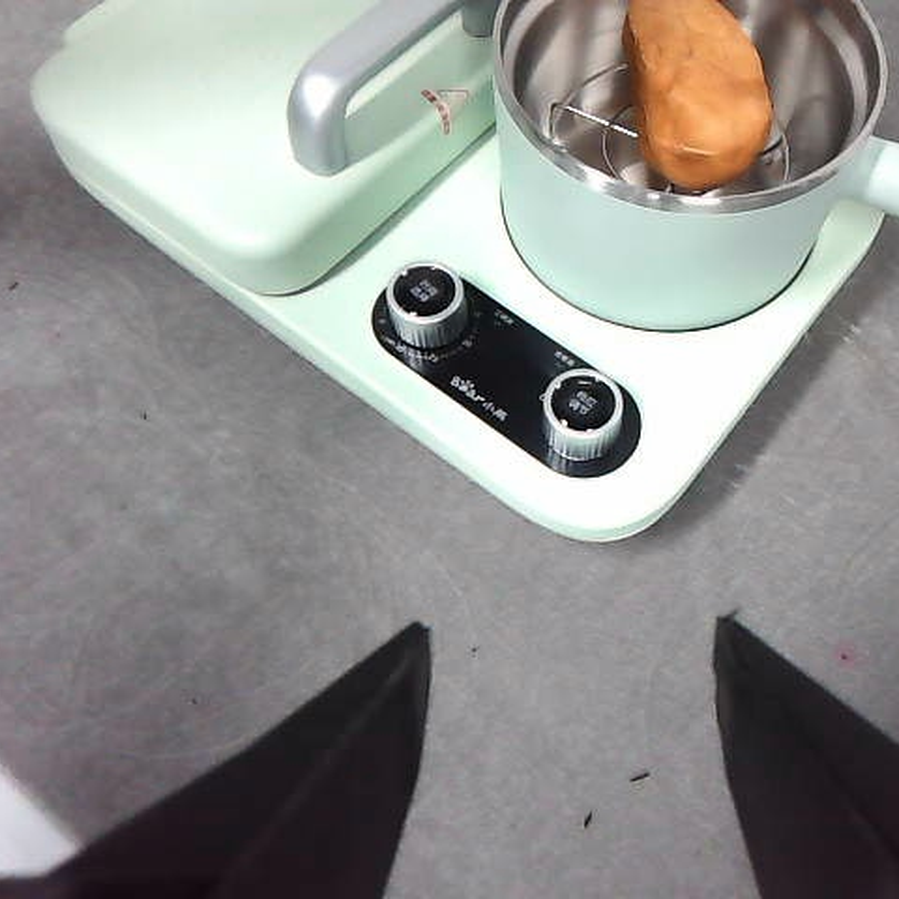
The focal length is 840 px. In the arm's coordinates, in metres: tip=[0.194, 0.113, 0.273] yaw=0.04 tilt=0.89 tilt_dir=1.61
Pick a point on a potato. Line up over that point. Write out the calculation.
Potato: pixel (699, 85)
Going straight down, the gripper lands at: (566, 830)
Error right in the picture ≈ 0.049 m
Error up in the picture ≈ 0.255 m
Picture right, in the arm's axes = (cos(yaw), sin(yaw)) = (cos(0.04), sin(0.04)) = (0.999, 0.040)
Picture up, in the arm's axes = (-sin(yaw), cos(yaw)) = (-0.040, 0.999)
Move = error right × picture right + error up × picture up = 0.049 × (0.999, 0.040) + 0.255 × (-0.040, 0.999) = (0.039, 0.257) m
Target = tip + move = (0.194, 0.113) + (0.039, 0.257) = (0.233, 0.370) m
Distance to move = √(0.039² + 0.257²) = 0.260 m
Lined up already (within 0.02 m)? 0.260 ≥ 0.02, so no
